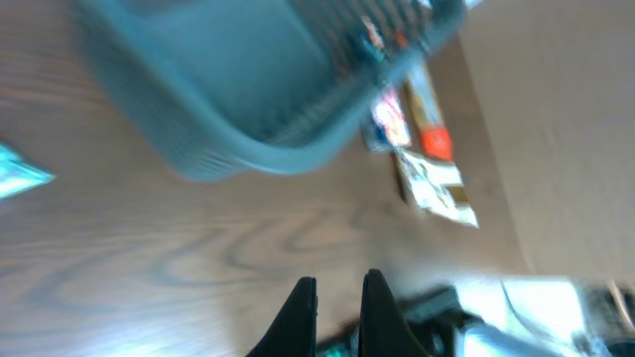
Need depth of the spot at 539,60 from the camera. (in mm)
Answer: 814
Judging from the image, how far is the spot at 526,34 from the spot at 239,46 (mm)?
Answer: 757
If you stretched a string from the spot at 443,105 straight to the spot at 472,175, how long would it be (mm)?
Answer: 198
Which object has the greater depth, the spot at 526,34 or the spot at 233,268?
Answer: spot at 526,34
